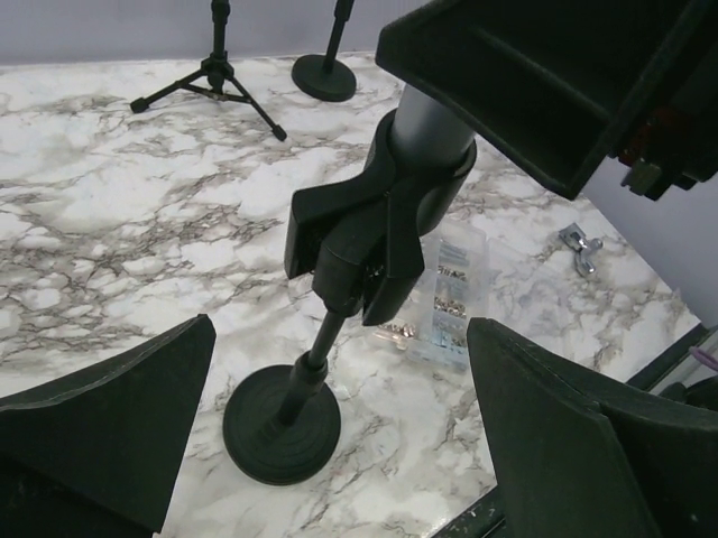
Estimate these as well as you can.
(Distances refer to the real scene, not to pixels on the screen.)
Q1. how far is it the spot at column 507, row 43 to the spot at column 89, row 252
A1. 18.3 inches

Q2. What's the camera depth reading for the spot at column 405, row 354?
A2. 19.6 inches

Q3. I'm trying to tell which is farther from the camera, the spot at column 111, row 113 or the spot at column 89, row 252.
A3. The spot at column 111, row 113

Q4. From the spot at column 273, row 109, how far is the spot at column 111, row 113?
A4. 8.5 inches

